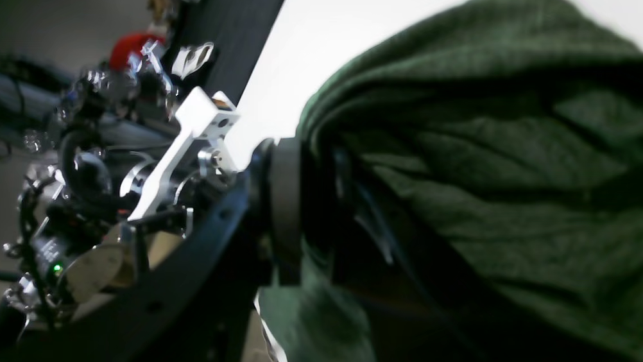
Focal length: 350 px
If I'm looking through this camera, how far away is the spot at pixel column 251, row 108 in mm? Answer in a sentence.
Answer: The spot at pixel column 251, row 108 has a depth from the camera of 442mm.
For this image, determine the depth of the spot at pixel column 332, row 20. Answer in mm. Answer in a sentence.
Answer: The z-distance from the camera to the spot at pixel column 332, row 20 is 335mm.
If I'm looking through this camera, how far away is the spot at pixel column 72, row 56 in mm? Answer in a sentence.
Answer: The range from the camera to the spot at pixel column 72, row 56 is 1962mm.
